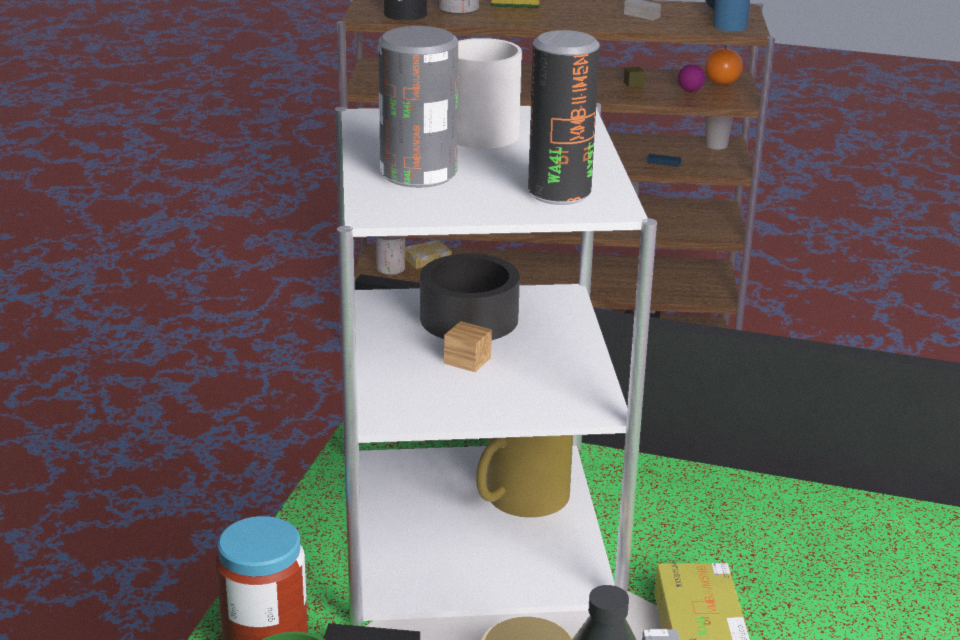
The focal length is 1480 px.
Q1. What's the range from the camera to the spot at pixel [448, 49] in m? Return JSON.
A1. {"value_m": 1.20}

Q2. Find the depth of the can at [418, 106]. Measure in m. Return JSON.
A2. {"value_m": 1.21}

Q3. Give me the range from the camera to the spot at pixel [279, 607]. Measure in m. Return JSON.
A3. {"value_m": 1.28}

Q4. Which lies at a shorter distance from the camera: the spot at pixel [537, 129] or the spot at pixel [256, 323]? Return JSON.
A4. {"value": "spot at pixel [537, 129]"}

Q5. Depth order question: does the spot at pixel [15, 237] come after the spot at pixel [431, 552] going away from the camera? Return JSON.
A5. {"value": true}

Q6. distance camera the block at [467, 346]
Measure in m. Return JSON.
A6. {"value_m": 1.35}

